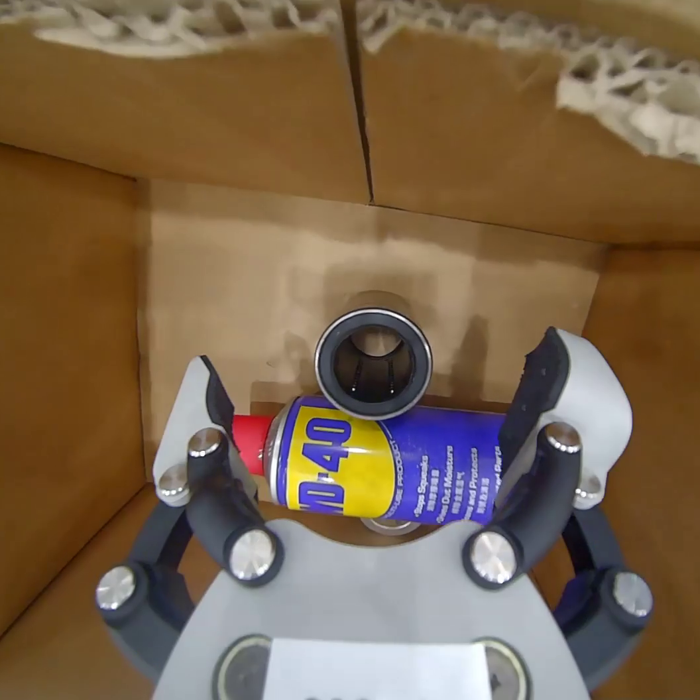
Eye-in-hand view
**Question:** Teleop here, how wide is the short metal cylinder so I can set the jaws?
**Answer:** 0.051 m

